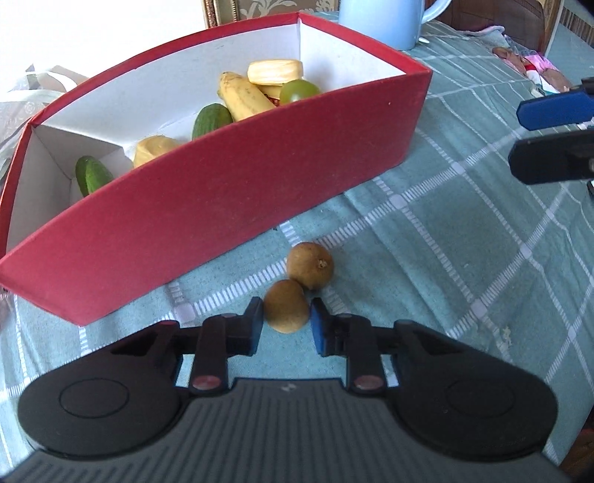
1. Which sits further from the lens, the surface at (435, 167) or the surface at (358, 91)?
My answer is the surface at (435, 167).
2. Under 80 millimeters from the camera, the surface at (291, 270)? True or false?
false
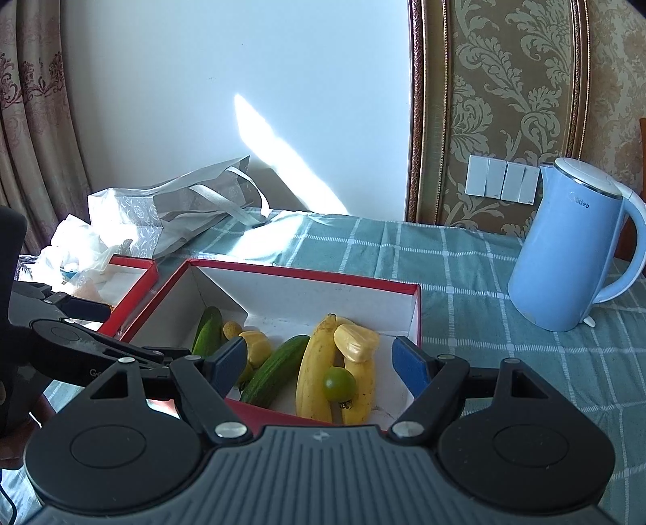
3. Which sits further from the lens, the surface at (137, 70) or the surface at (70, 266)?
My answer is the surface at (137, 70).
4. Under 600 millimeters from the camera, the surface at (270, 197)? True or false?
false
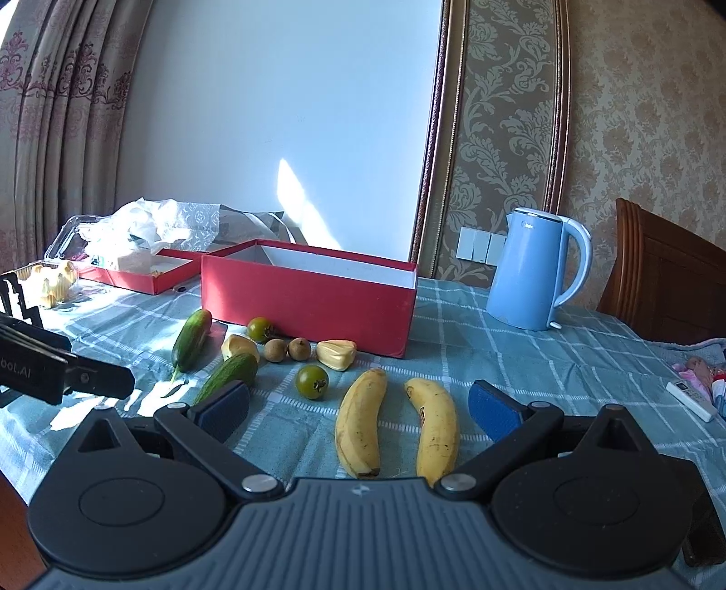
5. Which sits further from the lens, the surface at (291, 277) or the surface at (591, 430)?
My answer is the surface at (291, 277).
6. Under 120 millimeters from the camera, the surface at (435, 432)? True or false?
false
